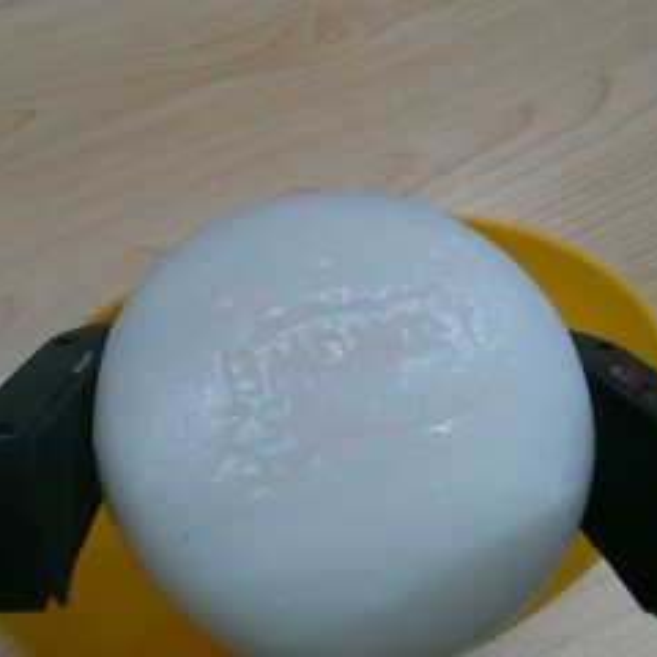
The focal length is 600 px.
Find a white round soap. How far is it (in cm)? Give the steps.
Pixel: (343, 411)
Endpoints: (97, 425), (589, 425)
Span in the image = 589 − 97 = 492 px
Real span ≈ 6.4 cm
Depth = focal length × real span ÷ span in the image = 600 × 6.4 ÷ 492 = 7.8 cm
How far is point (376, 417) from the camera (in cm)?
7.2
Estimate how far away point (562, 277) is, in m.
0.12
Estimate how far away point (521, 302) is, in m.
0.08
